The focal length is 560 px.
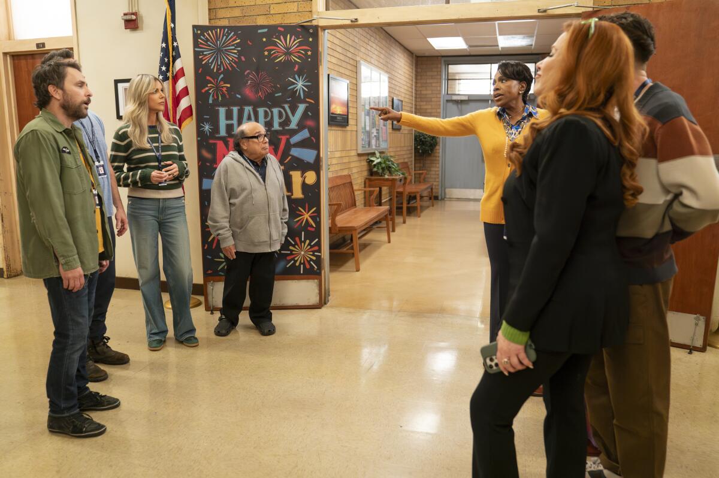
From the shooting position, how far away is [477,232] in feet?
27.1

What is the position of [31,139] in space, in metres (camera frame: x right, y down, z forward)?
(-1.36, -0.41, 2.32)

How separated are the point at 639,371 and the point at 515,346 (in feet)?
1.54

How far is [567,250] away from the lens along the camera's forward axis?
1396 millimetres

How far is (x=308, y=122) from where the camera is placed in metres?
4.26

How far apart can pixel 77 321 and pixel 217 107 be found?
2196 millimetres

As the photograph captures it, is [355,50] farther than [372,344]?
Yes

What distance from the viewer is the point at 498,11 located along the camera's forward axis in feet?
12.5

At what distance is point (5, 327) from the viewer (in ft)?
13.4

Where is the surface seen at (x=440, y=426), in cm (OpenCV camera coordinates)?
(39, 90, 270)

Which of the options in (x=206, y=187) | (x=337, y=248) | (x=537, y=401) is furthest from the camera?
(x=337, y=248)

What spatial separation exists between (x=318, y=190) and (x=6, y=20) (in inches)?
147

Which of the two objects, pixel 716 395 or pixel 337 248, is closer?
pixel 716 395

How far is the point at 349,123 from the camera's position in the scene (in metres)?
7.41

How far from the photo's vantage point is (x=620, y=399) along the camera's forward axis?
1.73 m

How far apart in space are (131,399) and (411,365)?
1.59 metres

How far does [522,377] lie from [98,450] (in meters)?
1.95

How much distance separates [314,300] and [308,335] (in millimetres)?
623

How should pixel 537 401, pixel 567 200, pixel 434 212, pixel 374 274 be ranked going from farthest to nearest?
1. pixel 434 212
2. pixel 374 274
3. pixel 537 401
4. pixel 567 200

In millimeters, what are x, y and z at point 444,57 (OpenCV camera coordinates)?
(1844, -3955, 12180)

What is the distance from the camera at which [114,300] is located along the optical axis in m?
4.78

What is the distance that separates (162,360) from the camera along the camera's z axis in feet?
11.5

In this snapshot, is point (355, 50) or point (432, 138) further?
point (432, 138)
